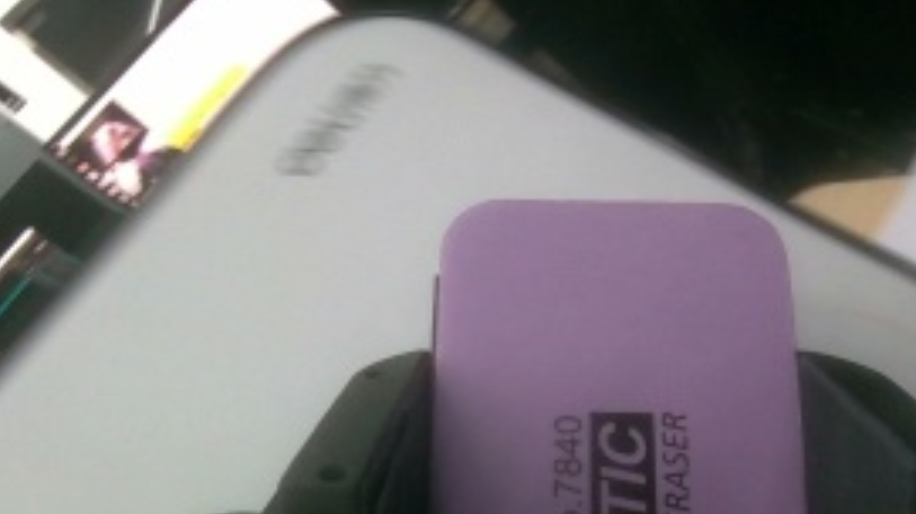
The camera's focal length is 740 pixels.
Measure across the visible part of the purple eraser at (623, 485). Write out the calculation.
Real span ≈ 4.4 cm
Edges: (437, 485), (802, 485)
Span in pixels = 802 - 437 = 365 px
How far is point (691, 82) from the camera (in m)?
1.163
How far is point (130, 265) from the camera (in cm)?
13.6
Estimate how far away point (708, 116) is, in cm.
118.9
